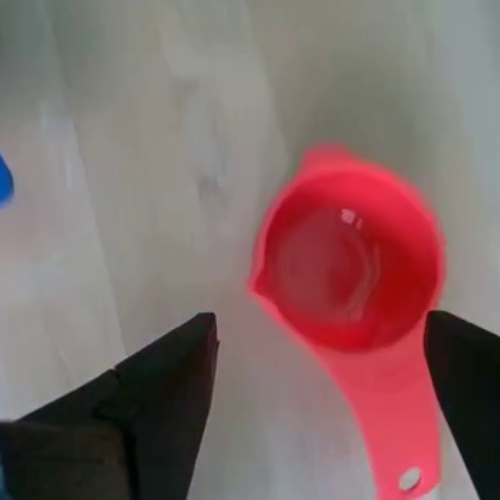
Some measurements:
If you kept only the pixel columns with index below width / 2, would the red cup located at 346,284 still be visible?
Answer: no
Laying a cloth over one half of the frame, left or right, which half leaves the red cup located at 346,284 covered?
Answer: right
